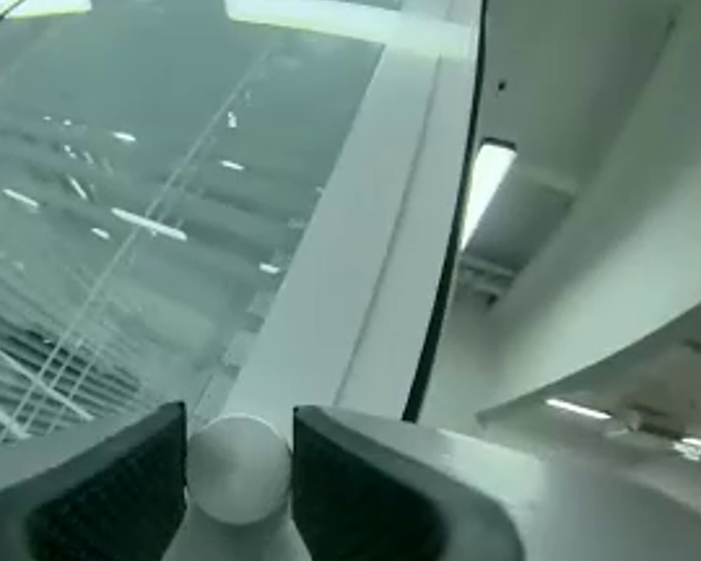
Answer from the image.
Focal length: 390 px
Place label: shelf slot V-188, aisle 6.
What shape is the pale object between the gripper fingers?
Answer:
Its face is round, like a disc or ball.
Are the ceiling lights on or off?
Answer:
The ceiling lights are on.
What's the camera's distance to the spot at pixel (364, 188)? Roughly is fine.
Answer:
15 cm
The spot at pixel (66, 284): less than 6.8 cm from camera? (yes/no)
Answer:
no
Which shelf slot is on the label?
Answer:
Slot V-188
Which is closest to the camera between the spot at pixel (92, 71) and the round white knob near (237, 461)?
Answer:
the round white knob near (237, 461)
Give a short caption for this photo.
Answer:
Gripper at a white knob, glass pane beyond
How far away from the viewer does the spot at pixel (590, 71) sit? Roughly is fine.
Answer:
215 cm
